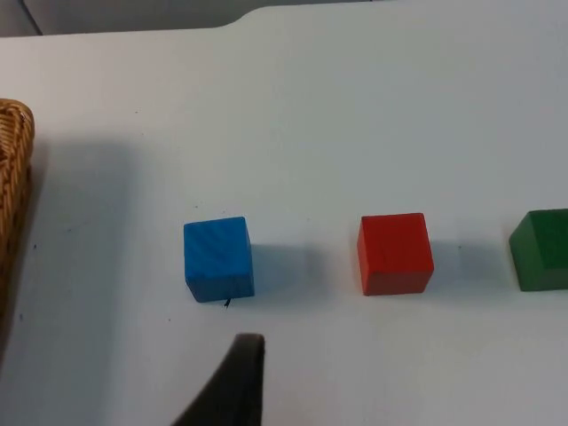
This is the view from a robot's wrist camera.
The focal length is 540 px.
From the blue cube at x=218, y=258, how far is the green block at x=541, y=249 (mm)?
234

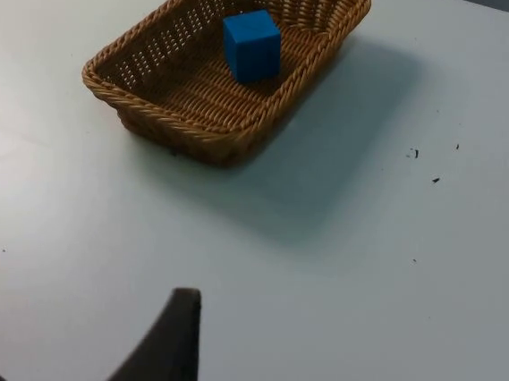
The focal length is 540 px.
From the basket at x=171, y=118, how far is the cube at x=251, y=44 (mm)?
137

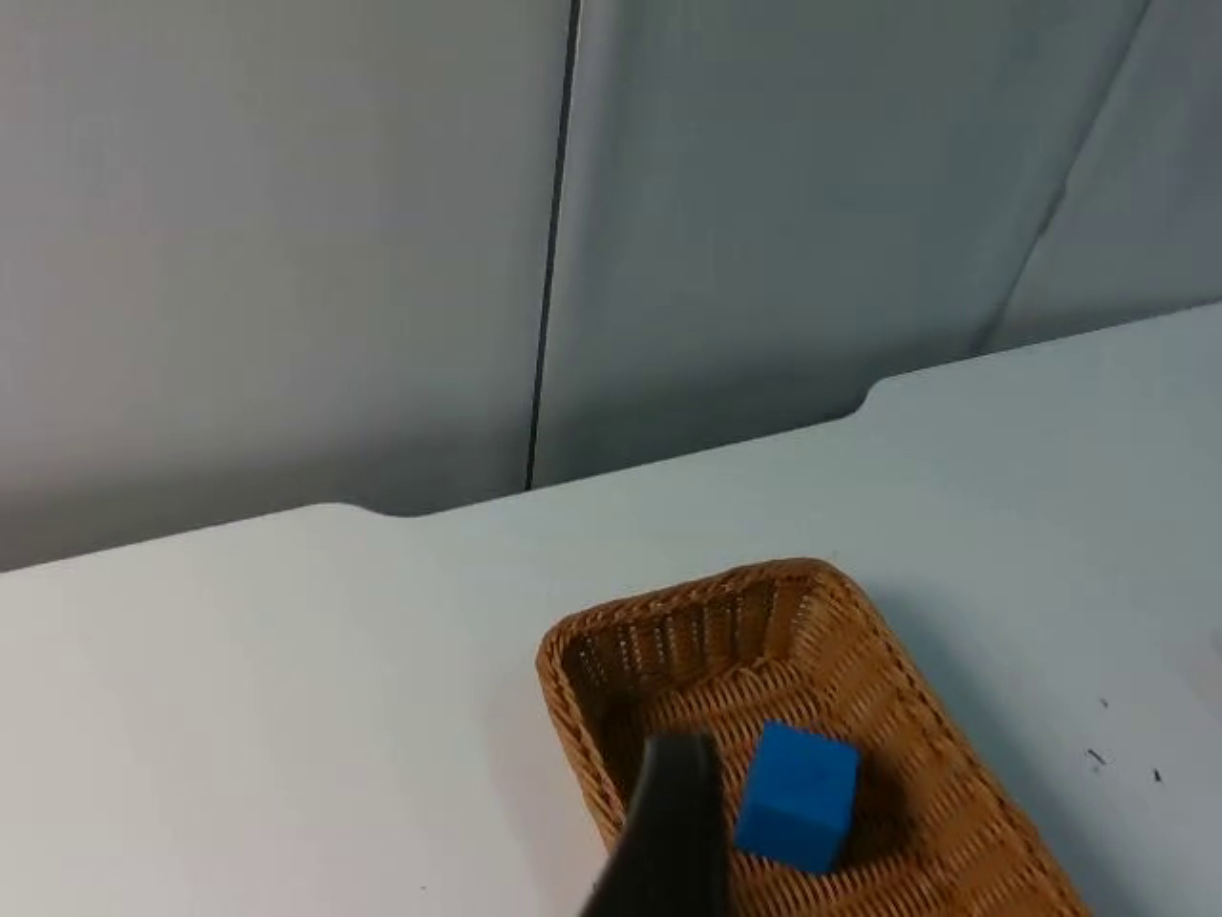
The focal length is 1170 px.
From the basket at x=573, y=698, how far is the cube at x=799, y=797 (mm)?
121

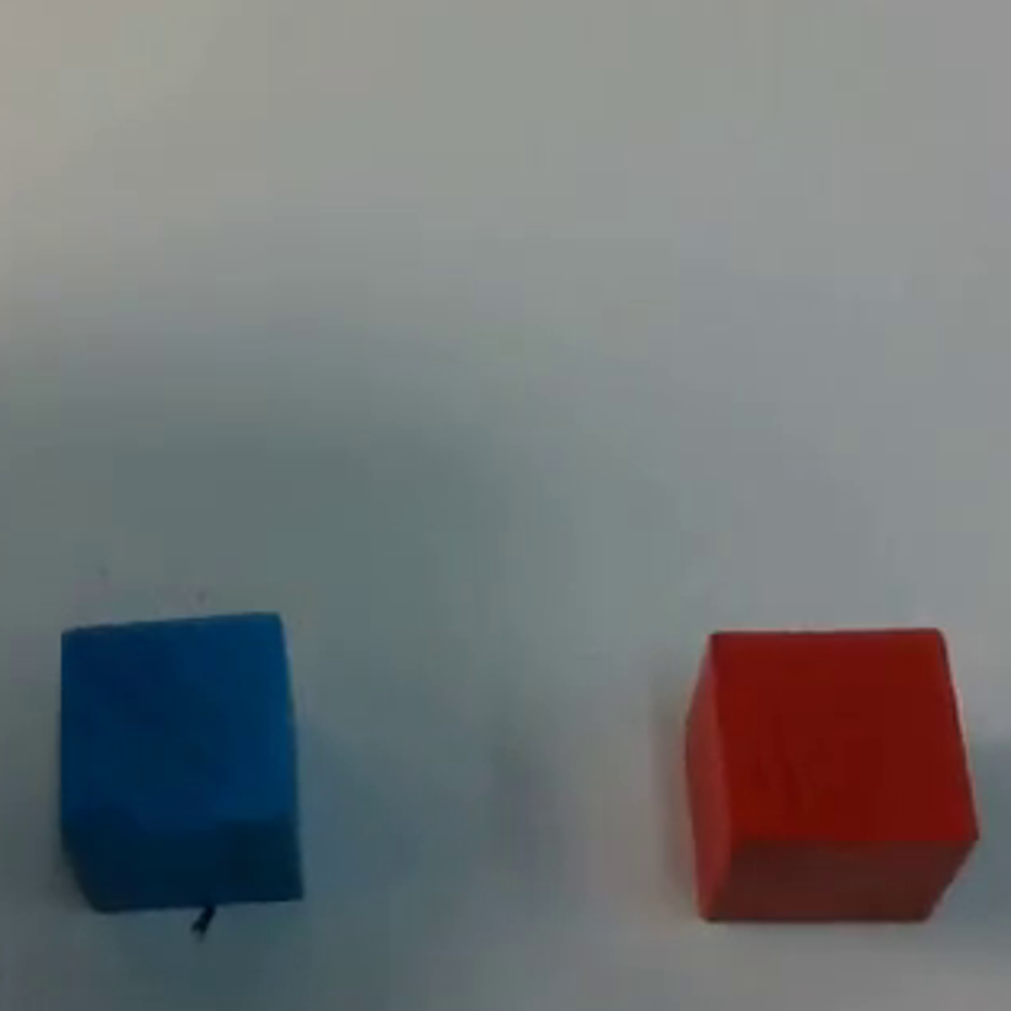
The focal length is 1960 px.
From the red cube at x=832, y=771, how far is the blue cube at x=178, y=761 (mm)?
131

